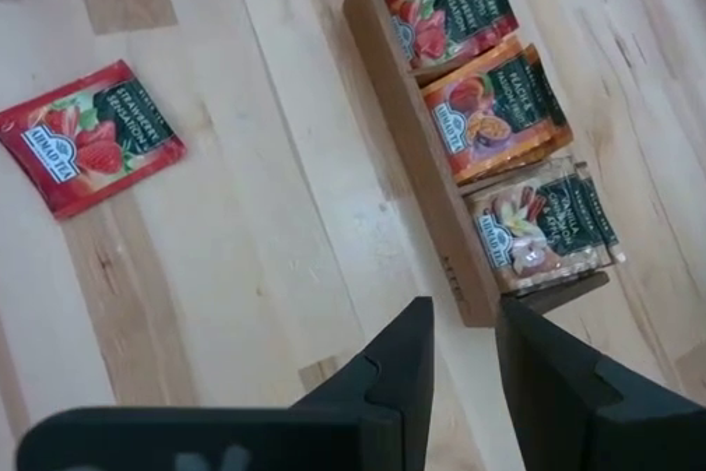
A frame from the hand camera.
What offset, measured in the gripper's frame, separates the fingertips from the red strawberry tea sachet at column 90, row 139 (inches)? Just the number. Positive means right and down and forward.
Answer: (-7.7, -0.7, 6.1)
